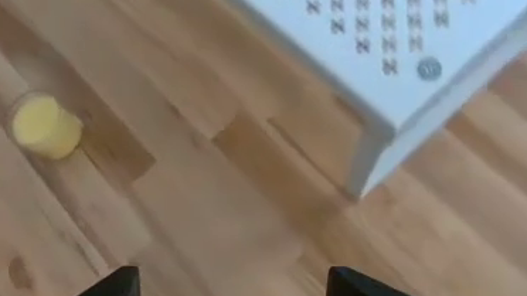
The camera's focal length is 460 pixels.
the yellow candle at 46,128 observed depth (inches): 14.7
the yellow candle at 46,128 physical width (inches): 2.2
